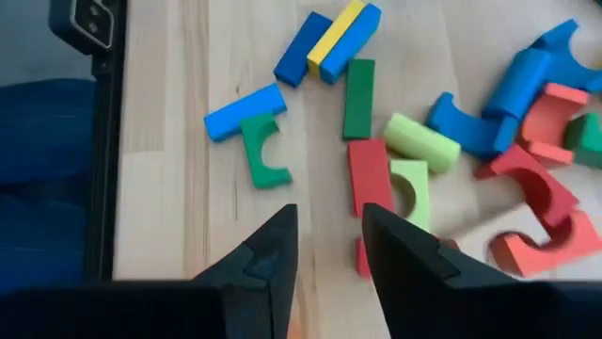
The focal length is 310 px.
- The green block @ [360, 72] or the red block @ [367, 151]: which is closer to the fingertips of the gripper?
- The red block.
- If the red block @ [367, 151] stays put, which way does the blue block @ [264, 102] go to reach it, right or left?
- Right.
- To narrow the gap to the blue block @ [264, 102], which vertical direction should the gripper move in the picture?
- Up.
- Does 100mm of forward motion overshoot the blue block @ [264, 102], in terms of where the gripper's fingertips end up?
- Nope.
